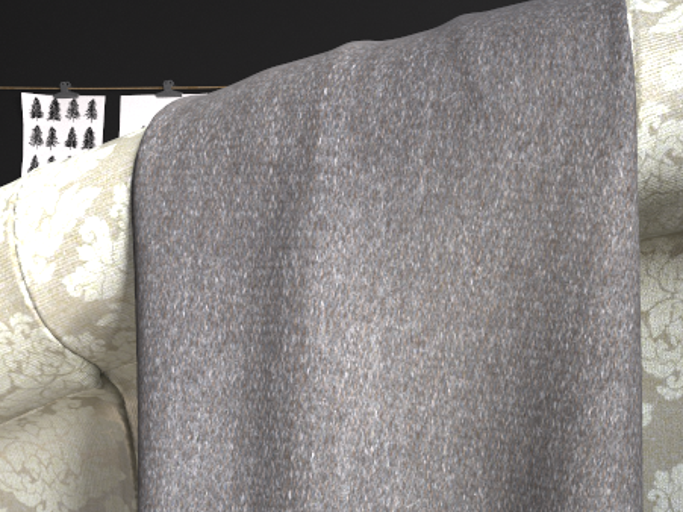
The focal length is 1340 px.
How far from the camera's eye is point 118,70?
6048 millimetres

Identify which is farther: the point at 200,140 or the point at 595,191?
the point at 200,140

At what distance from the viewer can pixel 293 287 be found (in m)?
1.02

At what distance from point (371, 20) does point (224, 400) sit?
4.80 m

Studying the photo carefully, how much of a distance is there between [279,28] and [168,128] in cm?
480

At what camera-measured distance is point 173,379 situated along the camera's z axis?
1.03m

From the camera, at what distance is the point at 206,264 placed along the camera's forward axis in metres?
1.05

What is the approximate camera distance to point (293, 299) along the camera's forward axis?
1018 mm

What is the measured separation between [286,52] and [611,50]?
487 centimetres

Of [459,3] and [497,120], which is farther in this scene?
[459,3]

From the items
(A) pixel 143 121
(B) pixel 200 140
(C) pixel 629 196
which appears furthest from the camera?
(A) pixel 143 121

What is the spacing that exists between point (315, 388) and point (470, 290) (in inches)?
5.4

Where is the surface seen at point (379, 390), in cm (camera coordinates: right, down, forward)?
(3, 10, 102)

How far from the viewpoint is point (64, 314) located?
113 cm

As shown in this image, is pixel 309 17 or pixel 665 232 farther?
pixel 309 17

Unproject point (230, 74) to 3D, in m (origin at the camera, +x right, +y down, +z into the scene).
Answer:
(-0.47, -0.77, 5.87)

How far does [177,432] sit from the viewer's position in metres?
1.02

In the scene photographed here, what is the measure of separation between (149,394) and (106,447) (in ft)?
0.91

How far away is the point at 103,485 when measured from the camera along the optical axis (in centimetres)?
129

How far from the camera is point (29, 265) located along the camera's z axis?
1120 mm

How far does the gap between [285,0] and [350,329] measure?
16.2ft

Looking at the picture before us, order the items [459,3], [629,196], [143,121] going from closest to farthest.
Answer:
1. [629,196]
2. [459,3]
3. [143,121]

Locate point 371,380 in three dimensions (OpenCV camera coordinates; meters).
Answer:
(0.02, 0.09, 1.02)
